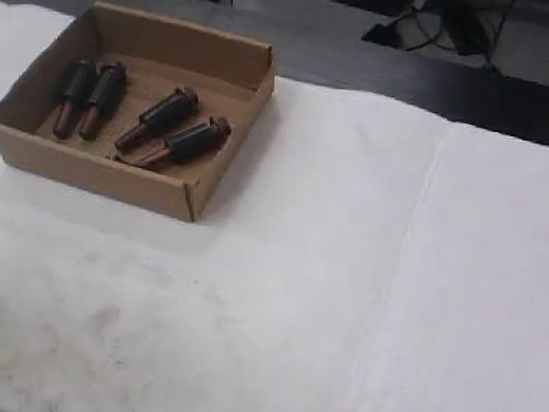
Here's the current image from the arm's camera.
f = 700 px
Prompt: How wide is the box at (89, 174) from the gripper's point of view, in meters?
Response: roughly 0.168 m

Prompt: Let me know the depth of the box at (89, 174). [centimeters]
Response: roughly 48.0 cm

